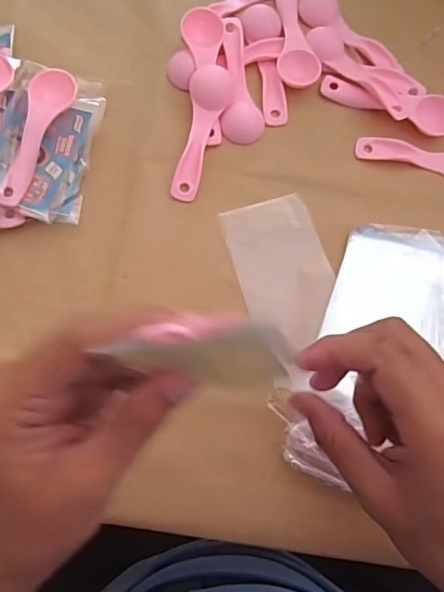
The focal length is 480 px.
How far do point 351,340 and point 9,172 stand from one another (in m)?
0.28

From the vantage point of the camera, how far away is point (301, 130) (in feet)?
1.29

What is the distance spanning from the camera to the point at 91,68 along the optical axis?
1.316 ft

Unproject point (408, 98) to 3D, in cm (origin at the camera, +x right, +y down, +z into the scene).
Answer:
(15.4, -16.3, 39.0)

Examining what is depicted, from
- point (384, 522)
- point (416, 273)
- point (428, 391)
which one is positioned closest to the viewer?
point (428, 391)

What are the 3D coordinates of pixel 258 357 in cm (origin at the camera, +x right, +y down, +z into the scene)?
(2.6, 4.3, 33.8)

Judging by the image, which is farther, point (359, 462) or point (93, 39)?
point (93, 39)

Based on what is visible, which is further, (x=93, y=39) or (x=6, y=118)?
(x=93, y=39)

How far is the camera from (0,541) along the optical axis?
20.9cm

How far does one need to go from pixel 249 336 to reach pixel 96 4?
0.34m

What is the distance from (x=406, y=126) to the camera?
1.266ft

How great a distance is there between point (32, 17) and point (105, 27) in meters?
0.06

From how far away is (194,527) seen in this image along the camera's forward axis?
0.32 metres

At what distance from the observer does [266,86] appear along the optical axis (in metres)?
0.39

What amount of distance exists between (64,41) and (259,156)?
0.664 feet

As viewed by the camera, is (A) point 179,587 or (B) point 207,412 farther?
(A) point 179,587

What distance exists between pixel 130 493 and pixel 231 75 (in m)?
0.33

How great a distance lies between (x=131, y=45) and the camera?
41.1 cm

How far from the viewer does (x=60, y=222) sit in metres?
0.37

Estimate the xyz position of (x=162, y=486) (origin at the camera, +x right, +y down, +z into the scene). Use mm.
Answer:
(-39, 126, 318)

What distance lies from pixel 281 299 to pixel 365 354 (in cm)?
12.8

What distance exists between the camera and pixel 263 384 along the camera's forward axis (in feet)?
1.10

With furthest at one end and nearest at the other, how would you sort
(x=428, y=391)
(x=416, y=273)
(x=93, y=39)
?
1. (x=93, y=39)
2. (x=416, y=273)
3. (x=428, y=391)
